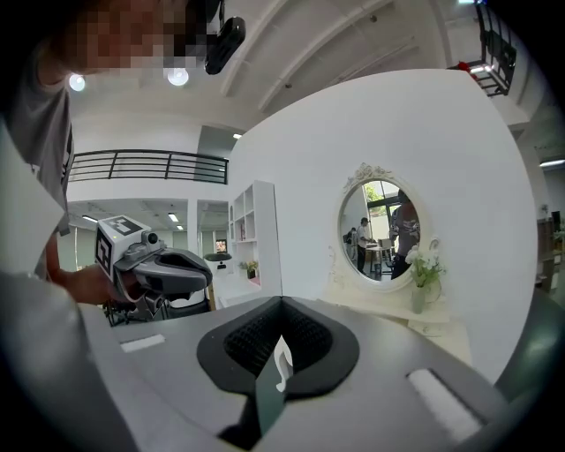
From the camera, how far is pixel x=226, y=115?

378.1 centimetres.

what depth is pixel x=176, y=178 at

269.3 centimetres.

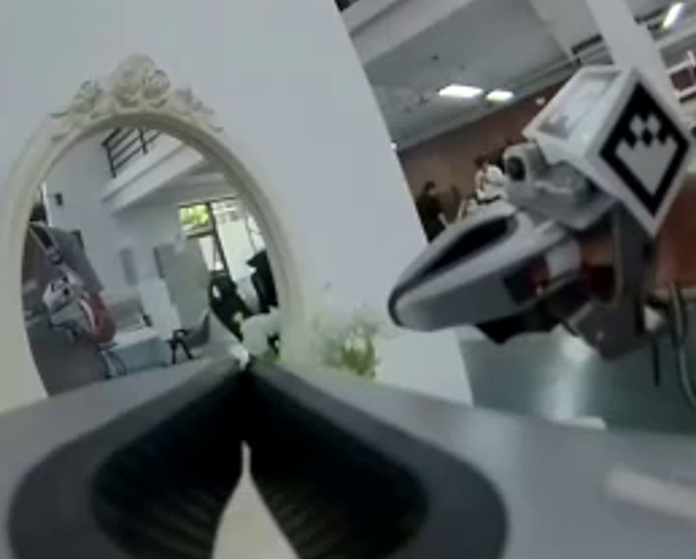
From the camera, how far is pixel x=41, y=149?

40.8 centimetres.

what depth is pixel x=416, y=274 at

27.8 centimetres.

